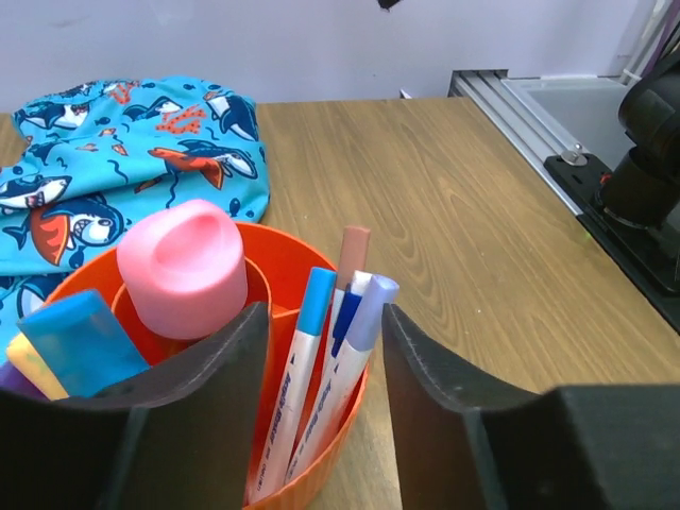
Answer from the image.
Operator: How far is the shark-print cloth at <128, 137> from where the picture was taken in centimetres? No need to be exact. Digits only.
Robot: 35
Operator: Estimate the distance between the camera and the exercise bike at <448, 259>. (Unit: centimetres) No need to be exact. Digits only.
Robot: exercise bike not visible
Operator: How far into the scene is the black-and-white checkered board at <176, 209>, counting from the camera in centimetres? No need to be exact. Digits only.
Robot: not in frame
